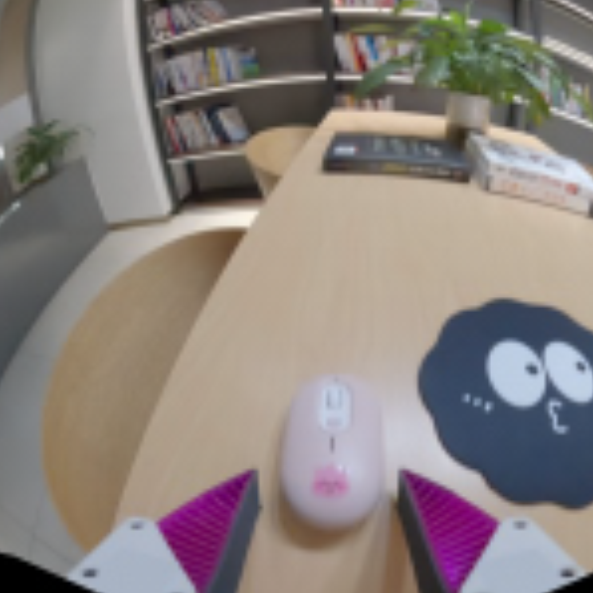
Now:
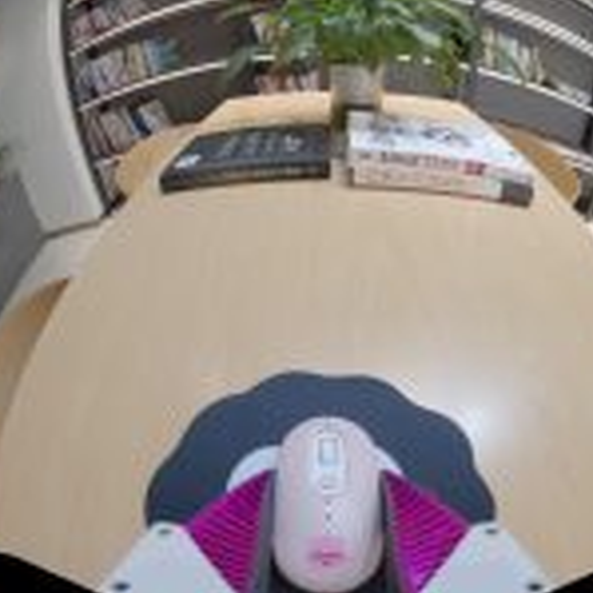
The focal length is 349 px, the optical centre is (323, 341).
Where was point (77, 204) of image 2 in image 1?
[146, 199]
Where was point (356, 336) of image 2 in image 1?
[532, 285]
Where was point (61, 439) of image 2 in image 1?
[294, 343]
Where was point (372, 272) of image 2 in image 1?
[526, 249]
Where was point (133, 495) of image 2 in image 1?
[398, 382]
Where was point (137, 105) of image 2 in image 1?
[215, 108]
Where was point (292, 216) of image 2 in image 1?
[454, 205]
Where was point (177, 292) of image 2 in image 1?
[384, 242]
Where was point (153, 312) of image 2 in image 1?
[368, 253]
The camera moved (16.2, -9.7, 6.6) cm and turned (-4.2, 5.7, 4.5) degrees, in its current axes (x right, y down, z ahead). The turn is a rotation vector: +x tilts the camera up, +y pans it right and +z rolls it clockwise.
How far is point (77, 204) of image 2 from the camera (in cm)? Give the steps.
In image 1: (146, 199)
Lens distortion: too large to triangulate
Depth by eye: about 176.9 cm
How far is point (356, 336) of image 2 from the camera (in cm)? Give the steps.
In image 1: (532, 285)
Lens distortion: too large to triangulate
Depth by eye: about 27.5 cm
